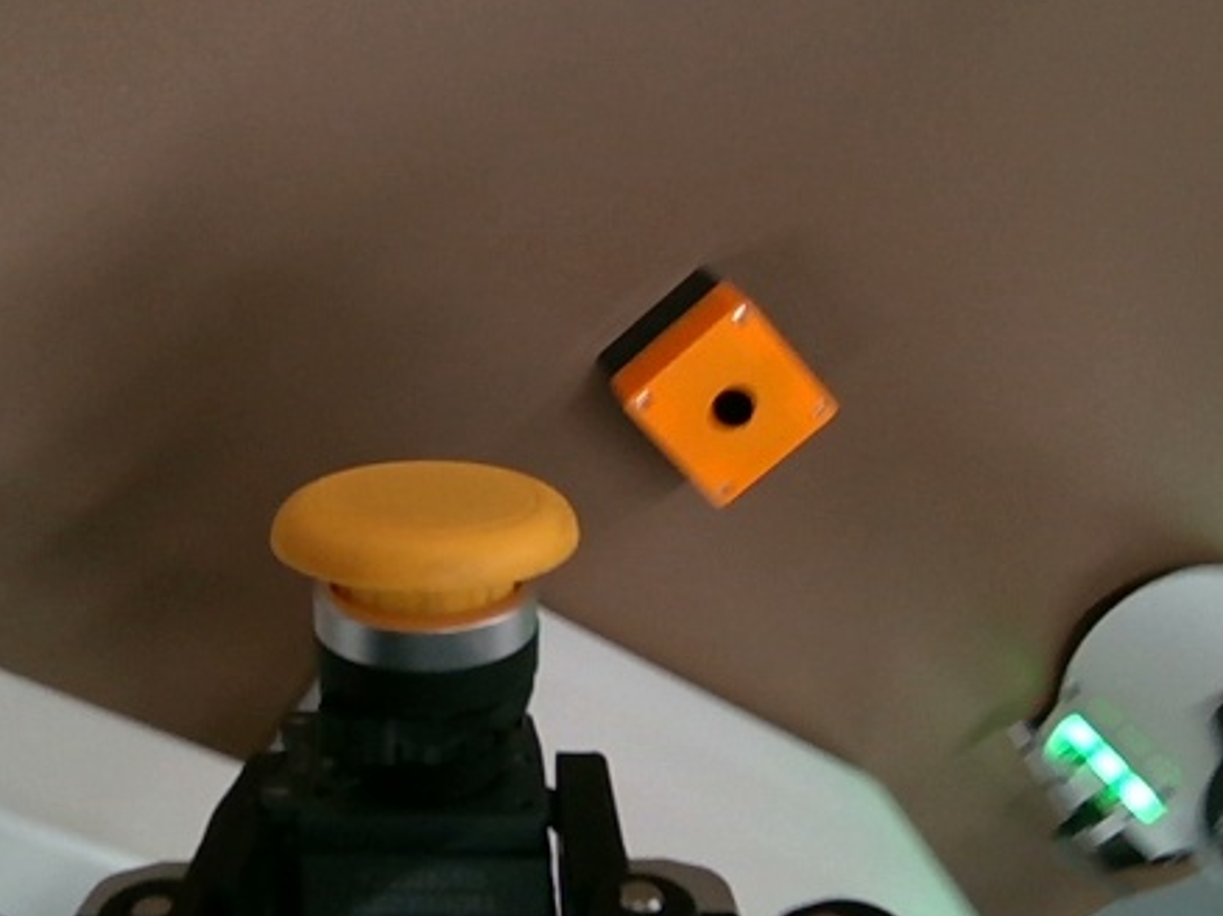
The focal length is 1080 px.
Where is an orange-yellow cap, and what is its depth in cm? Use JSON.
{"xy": [423, 540], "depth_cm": 12.6}
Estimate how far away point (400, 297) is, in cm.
52.1
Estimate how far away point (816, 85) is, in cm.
50.6
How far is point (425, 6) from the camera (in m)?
0.47
